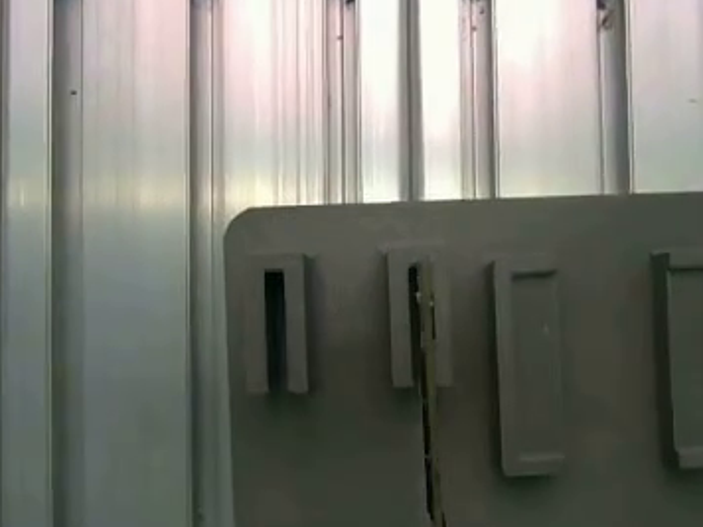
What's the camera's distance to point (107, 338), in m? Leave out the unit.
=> 0.226
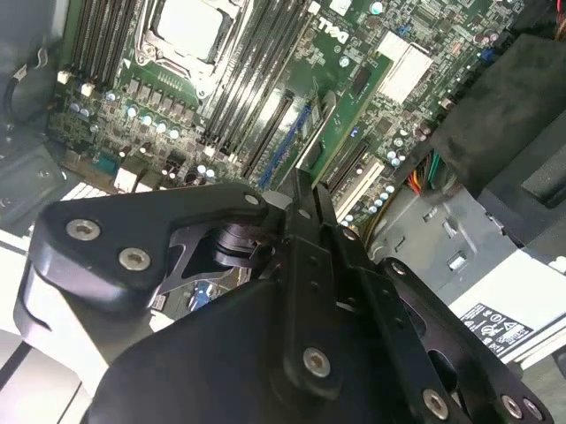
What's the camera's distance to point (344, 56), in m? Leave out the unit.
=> 0.284
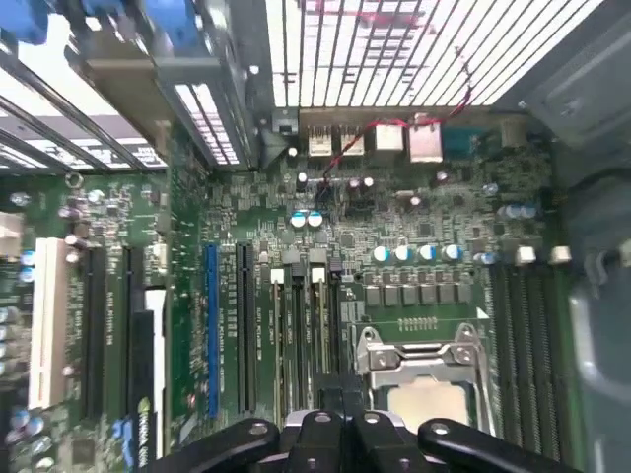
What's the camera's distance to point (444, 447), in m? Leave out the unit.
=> 0.100
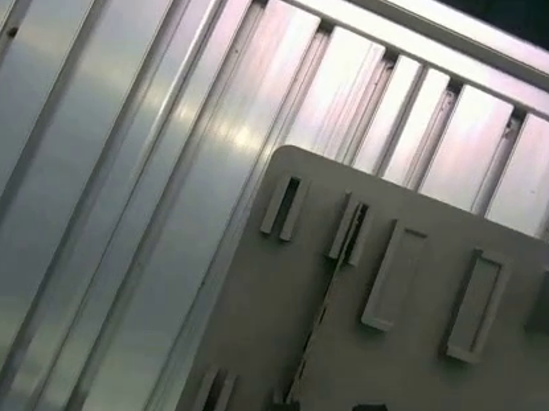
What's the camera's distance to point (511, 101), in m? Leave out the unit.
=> 0.293
